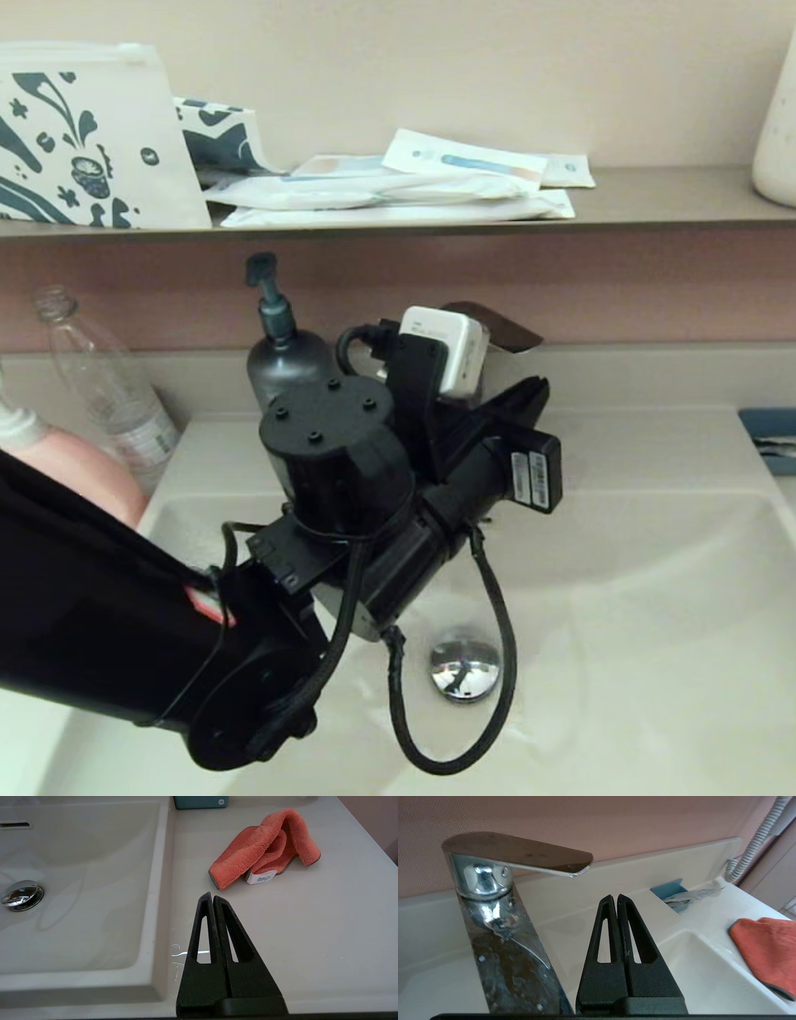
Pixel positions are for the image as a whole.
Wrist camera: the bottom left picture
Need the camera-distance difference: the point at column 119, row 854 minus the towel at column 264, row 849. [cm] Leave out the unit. 14.1
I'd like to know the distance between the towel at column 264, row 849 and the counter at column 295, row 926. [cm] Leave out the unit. 11.7
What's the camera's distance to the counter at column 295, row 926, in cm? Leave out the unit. 28.0
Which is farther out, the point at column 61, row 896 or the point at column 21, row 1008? point at column 61, row 896
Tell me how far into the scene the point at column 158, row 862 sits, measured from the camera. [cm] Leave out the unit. 25.2
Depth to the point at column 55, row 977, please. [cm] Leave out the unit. 18.4
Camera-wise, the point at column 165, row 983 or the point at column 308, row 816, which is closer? point at column 165, row 983
